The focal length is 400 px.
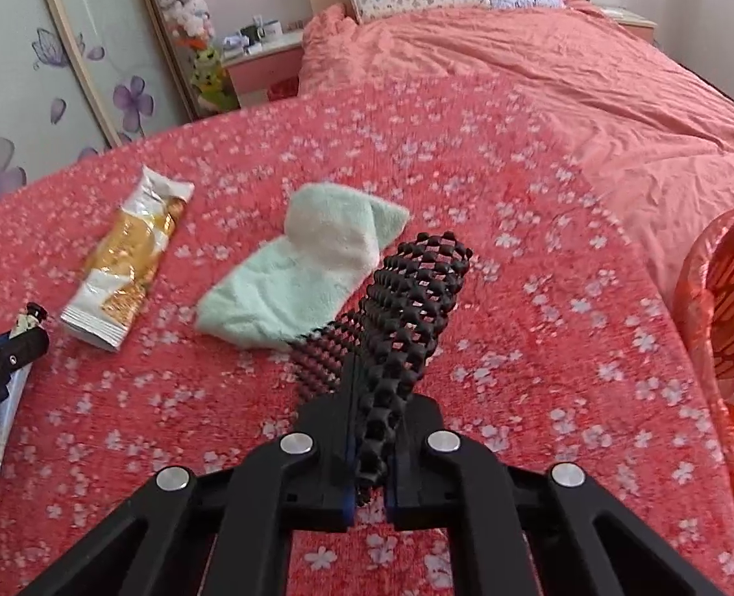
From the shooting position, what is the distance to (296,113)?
35.2 centimetres

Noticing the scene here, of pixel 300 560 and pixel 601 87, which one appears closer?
pixel 300 560

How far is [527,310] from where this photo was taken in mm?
175

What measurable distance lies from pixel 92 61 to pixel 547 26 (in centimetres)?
187.8

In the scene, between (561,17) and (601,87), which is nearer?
(601,87)

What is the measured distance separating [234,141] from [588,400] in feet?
1.123

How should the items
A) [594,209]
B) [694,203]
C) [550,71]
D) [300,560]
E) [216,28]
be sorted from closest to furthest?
1. [300,560]
2. [594,209]
3. [694,203]
4. [550,71]
5. [216,28]

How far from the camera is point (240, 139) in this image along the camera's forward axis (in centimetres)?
33.5

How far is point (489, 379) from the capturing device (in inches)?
6.20

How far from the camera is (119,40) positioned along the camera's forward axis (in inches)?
50.74

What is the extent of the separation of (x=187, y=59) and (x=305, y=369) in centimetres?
221.6

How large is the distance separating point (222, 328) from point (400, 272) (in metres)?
0.105

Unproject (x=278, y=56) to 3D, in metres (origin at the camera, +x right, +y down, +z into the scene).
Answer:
(-0.409, -1.096, 1.558)

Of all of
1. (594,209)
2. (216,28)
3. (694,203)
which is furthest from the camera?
(216,28)

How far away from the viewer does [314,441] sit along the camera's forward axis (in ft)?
0.257

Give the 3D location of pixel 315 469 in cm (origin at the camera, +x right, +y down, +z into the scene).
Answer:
(-1.0, 3.4, 7.5)

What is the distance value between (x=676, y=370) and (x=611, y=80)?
1.125 meters

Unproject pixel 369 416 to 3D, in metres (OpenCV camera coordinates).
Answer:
(0.001, 0.026, 0.087)

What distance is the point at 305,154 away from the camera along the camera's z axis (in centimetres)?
29.4

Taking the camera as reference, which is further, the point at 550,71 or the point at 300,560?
the point at 550,71

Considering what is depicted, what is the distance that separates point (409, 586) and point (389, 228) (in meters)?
0.170

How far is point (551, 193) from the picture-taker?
0.730 ft

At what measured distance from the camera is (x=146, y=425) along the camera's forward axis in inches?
6.52
